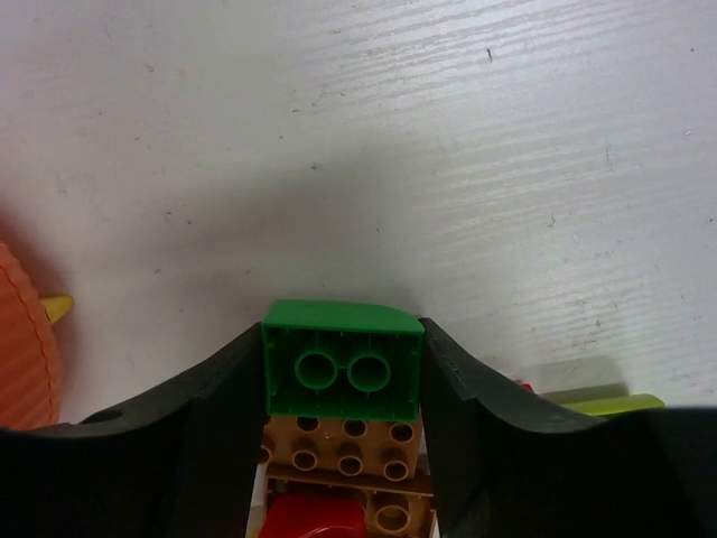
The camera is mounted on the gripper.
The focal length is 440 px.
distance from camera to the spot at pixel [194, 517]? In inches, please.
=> 2.9 in
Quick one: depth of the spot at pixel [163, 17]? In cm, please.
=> 12.5 cm
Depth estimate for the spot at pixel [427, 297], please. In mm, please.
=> 147 mm
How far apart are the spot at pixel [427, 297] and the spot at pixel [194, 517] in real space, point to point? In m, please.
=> 0.095 m
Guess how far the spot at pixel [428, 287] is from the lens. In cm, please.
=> 14.6 cm
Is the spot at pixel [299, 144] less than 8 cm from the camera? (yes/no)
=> no
